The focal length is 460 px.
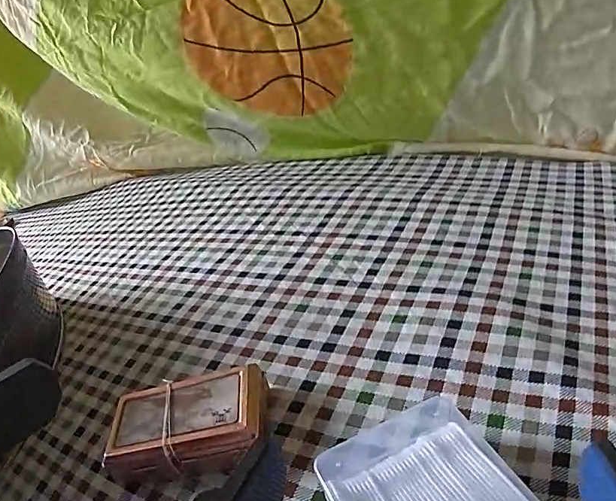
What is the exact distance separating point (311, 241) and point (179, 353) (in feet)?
0.378

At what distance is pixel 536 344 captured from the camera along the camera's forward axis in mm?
180

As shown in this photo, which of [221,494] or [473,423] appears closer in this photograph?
[221,494]

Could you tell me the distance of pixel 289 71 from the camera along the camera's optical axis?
0.372m

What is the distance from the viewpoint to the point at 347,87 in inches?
14.36

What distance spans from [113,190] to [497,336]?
489mm

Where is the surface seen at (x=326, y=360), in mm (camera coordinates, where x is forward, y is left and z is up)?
(209, -8, -50)

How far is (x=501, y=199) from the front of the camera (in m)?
0.297

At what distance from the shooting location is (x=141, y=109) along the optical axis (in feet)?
1.531

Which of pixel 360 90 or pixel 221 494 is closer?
pixel 221 494

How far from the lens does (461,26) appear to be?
11.93 inches

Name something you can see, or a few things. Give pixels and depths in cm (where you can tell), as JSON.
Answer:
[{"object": "checked worktop", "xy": [575, 292], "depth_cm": 20.5}, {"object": "round metal tray", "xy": [25, 285]}]

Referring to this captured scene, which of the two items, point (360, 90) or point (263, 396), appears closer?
point (263, 396)

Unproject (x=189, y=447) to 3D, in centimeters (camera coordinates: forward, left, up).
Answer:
(16.4, 4.9, -7.3)

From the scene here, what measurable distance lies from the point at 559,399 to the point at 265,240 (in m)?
0.223

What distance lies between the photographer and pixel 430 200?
0.315m

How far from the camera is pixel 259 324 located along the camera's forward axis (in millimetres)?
244

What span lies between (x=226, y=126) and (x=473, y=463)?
394 mm
